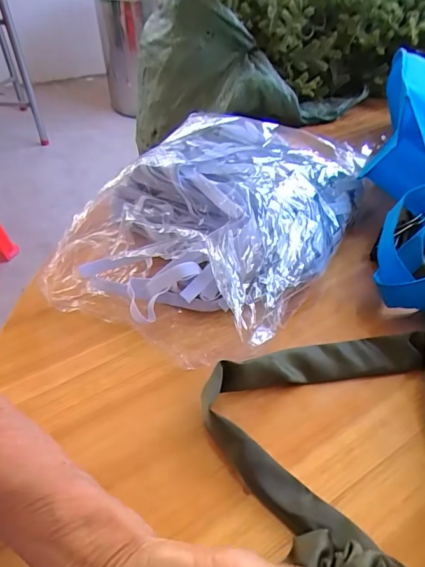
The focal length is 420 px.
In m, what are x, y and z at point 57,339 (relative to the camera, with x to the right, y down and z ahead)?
(-0.138, 0.049, 0.369)

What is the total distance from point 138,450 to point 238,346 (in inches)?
4.59

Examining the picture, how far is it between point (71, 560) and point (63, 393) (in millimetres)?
151

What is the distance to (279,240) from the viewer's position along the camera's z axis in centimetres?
35.2

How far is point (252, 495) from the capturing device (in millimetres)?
278

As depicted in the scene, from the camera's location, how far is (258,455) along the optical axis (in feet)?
0.918

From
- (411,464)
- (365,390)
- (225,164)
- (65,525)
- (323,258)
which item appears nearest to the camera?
(65,525)

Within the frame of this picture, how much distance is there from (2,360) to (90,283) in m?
0.102

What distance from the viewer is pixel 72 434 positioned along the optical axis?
12.12 inches

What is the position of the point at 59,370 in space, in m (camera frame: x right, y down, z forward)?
(-0.127, 0.072, 0.345)

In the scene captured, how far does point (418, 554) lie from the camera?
0.256 meters

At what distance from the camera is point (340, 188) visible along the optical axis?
1.452 feet

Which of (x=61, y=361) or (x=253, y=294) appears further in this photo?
(x=61, y=361)

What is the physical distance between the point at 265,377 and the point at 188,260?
0.403 feet

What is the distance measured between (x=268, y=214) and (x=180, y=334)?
0.431 feet

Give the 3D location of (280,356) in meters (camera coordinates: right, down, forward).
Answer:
(0.054, 0.058, 0.332)

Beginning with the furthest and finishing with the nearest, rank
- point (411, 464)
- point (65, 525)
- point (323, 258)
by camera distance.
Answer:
point (323, 258)
point (411, 464)
point (65, 525)

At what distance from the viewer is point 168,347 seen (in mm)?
363

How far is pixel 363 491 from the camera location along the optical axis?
281 millimetres

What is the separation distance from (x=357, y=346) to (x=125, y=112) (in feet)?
8.019

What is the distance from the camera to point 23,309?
0.392 metres

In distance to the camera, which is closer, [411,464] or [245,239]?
[411,464]

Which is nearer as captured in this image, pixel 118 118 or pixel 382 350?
pixel 382 350
